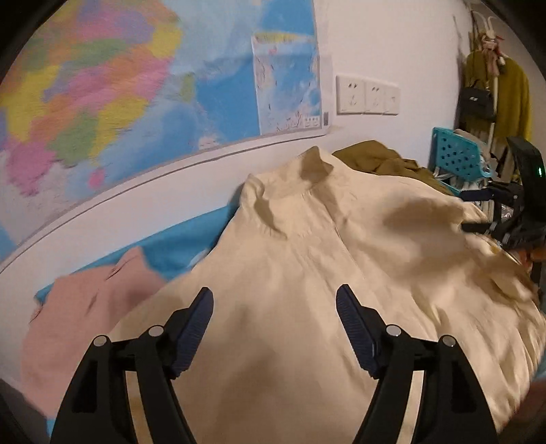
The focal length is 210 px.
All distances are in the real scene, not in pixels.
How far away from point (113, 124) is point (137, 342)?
0.967ft

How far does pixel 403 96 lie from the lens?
42.4 centimetres

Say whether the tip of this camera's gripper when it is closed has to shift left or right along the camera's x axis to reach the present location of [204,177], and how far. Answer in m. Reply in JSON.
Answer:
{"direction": "left", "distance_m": 0.112}

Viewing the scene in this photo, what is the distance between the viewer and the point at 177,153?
278mm

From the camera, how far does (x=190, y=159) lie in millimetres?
293

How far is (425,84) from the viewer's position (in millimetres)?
440

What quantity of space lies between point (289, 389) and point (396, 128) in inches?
25.48

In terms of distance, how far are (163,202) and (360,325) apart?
0.32 metres

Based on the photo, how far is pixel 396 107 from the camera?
1.426ft

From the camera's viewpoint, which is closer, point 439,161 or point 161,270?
point 161,270

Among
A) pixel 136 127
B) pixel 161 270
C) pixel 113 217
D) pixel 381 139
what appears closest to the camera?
pixel 136 127

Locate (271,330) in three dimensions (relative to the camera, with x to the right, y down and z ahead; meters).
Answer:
(-0.003, 0.097, 0.195)

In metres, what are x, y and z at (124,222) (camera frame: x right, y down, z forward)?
(-0.243, -0.018, 0.281)

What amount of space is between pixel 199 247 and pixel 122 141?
0.22m

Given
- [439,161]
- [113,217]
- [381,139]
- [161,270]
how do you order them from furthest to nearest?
1. [439,161]
2. [381,139]
3. [161,270]
4. [113,217]

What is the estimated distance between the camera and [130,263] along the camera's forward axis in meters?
0.27

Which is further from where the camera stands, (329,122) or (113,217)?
(329,122)

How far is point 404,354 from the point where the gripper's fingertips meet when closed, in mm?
89

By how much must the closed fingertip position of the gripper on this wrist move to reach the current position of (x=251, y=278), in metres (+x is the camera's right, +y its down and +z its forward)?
(-0.026, 0.018, 0.114)

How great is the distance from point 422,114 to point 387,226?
0.58 metres

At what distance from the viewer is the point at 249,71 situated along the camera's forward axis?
258 mm

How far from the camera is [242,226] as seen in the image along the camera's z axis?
0.31 m

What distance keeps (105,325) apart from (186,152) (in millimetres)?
267

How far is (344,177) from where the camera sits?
309mm

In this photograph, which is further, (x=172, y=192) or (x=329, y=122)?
(x=329, y=122)

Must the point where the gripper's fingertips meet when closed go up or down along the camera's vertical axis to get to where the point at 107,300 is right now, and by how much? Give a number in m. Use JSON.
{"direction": "down", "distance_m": 0.056}

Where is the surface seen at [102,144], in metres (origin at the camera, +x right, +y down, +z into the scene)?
(-0.244, -0.127, 0.206)
